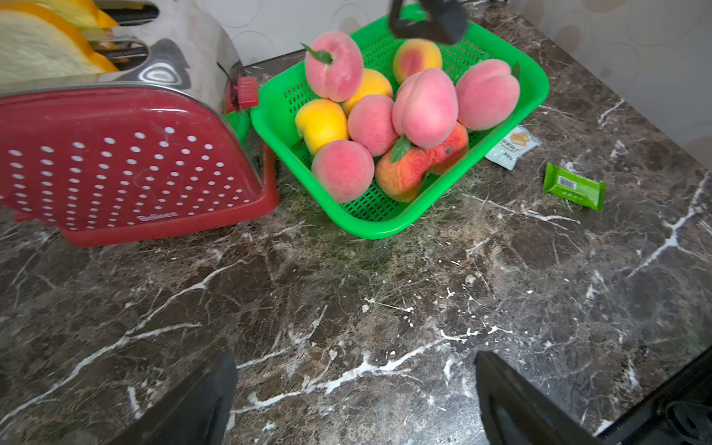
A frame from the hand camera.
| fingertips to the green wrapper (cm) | 43.8 |
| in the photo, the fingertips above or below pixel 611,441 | above |
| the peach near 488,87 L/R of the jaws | right |
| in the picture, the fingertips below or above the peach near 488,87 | below |
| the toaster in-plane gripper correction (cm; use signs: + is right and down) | [-20.8, -2.9] |
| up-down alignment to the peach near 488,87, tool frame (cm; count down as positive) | -8.6 |
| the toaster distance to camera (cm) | 23.2 |
